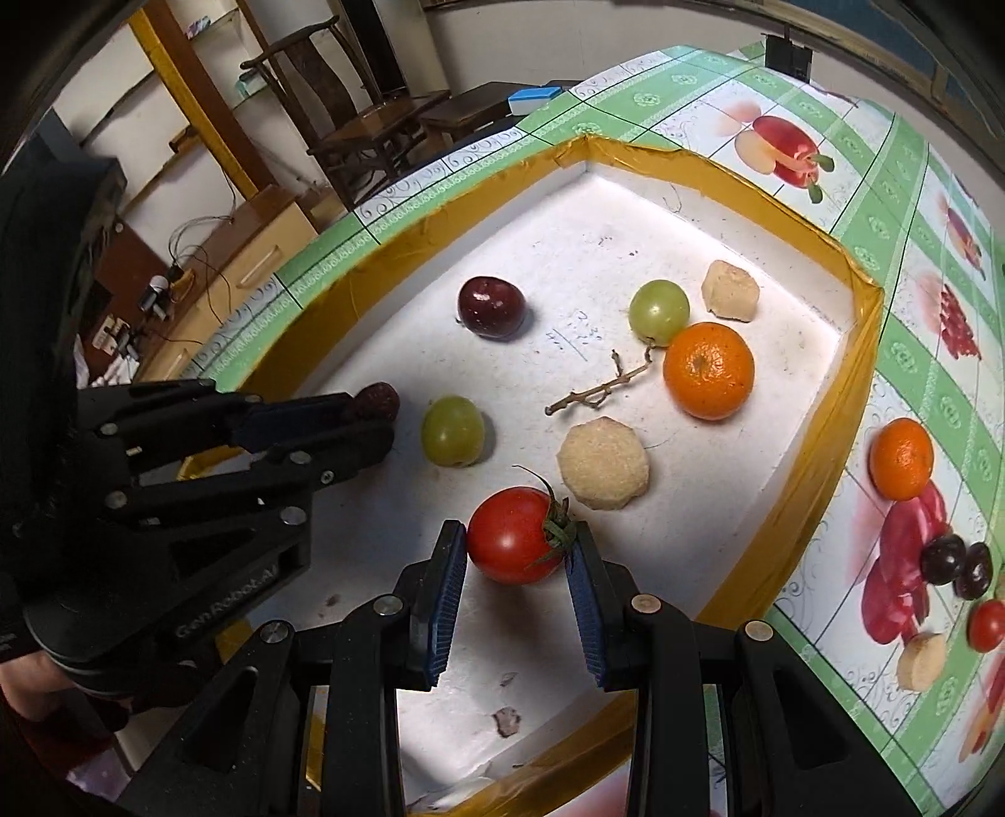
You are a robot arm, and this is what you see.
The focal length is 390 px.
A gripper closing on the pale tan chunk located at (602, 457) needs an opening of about 1.2 inches.
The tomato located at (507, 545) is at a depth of 4.4 inches.
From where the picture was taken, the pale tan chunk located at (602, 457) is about 5.0 inches away.
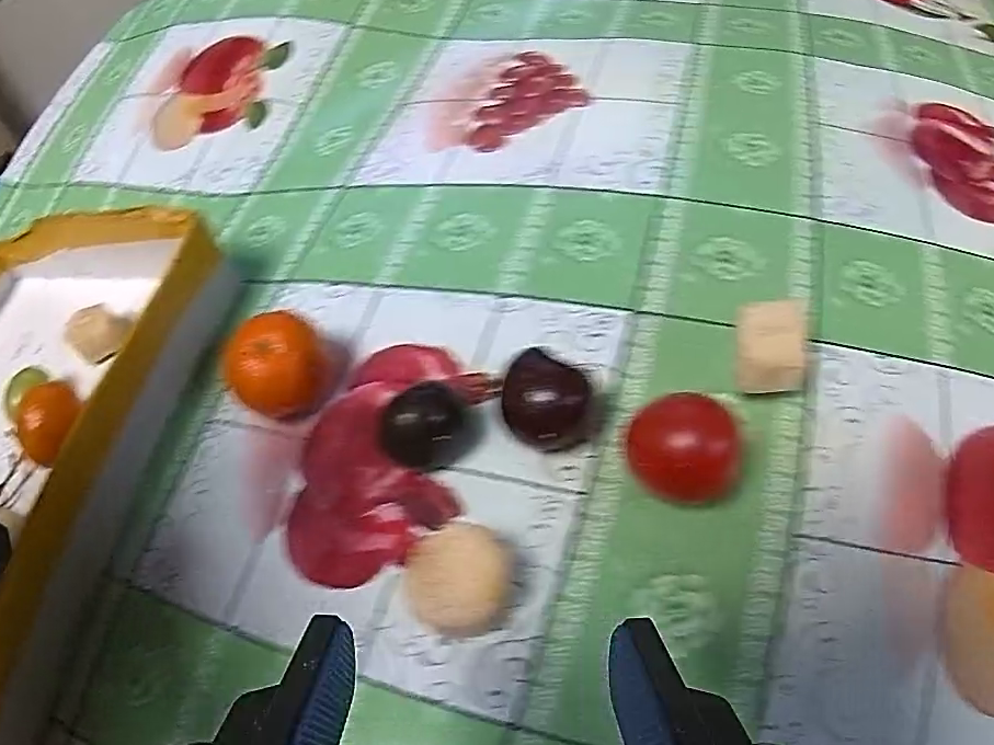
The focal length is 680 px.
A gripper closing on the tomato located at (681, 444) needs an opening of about 1.2 inches.
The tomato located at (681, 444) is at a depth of 6.5 inches.
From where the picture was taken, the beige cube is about 6.9 inches away.
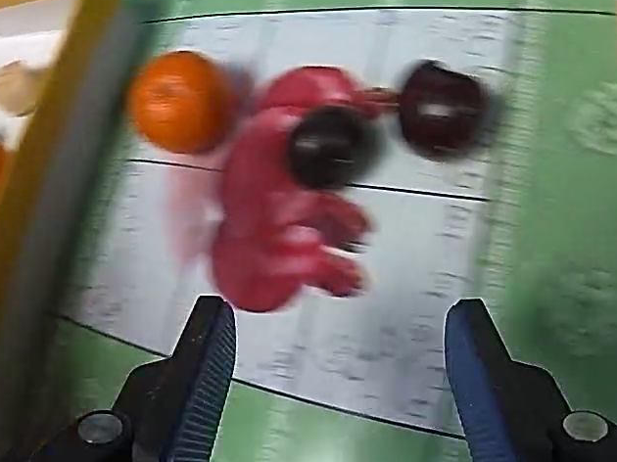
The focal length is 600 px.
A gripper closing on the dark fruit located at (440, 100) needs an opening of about 1.0 inches.
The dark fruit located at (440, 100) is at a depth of 6.5 inches.
